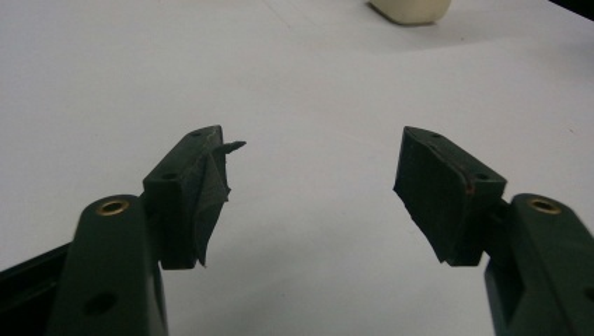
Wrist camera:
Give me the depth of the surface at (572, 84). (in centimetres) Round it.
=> 32 centimetres.
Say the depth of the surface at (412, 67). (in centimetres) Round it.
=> 29 centimetres.
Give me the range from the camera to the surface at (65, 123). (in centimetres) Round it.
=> 17 centimetres.
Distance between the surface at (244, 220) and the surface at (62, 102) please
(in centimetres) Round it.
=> 14 centimetres.
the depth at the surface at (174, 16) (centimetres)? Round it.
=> 28 centimetres.
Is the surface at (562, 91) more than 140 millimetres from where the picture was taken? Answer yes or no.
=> Yes.
